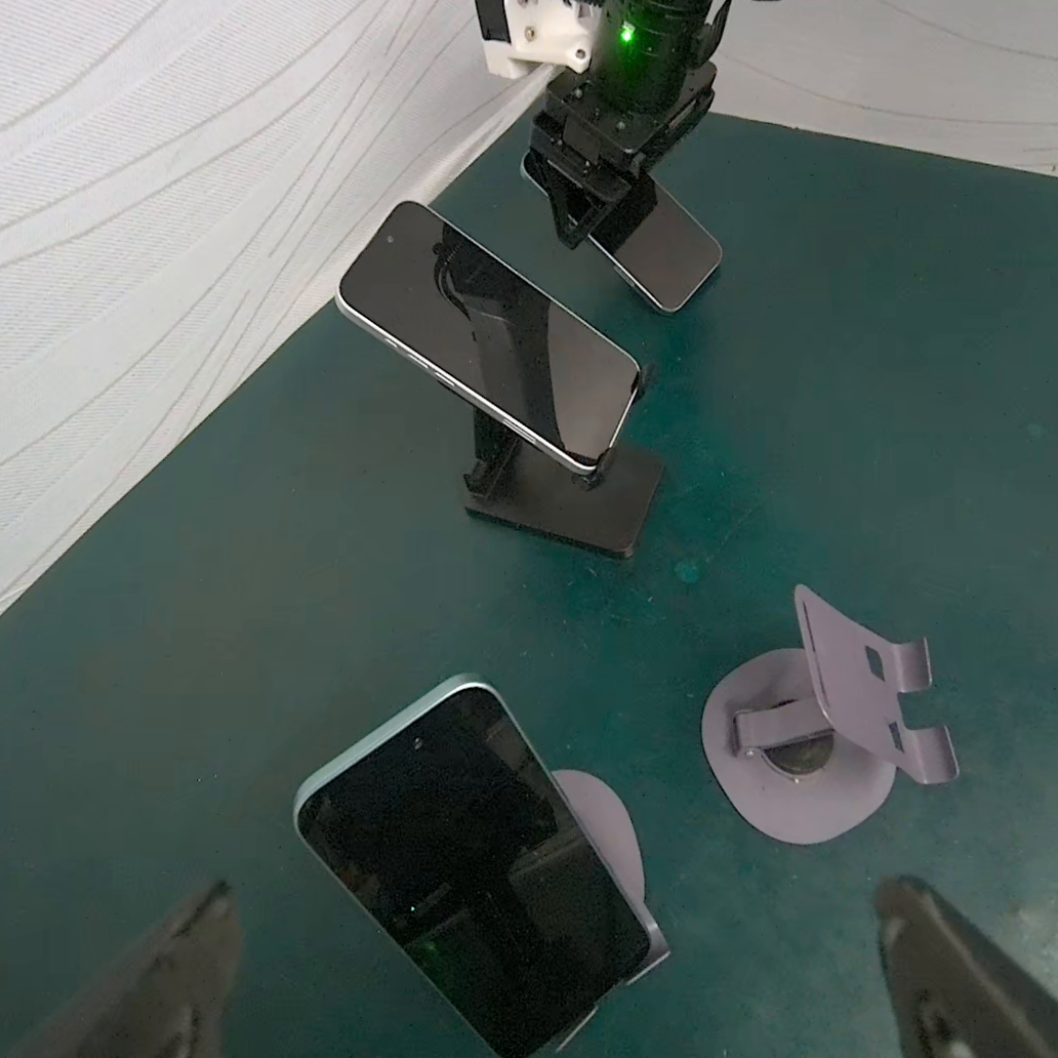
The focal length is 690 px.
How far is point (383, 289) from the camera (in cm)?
32.1
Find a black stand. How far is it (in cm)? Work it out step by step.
Location: (523, 488)
Endpoints: (477, 458), (649, 509)
Span in pixels = sqrt((649 - 477)^2 + (509 - 458)^2) = 179 px
Real span ≈ 10.7 cm
Distance = focal length * real span / span in pixels = 690 * 10.7 / 179 = 41.2 cm
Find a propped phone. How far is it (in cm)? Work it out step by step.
Location: (435, 817)
Endpoints: (392, 939), (570, 809)
Span in pixels = sqrt((570 - 392)^2 + (939 - 809)^2) = 220 px
Real span ≈ 7.0 cm
Distance = focal length * real span / span in pixels = 690 * 7.0 / 220 = 22.0 cm
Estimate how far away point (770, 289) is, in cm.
48.4
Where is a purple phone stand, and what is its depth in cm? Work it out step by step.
Location: (797, 787)
Endpoints: (710, 763), (928, 657)
Span in pixels = sqrt((928 - 710)^2 + (763 - 657)^2) = 242 px
Real span ≈ 10.7 cm
Distance = focal length * real span / span in pixels = 690 * 10.7 / 242 = 30.5 cm
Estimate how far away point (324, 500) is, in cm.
46.7
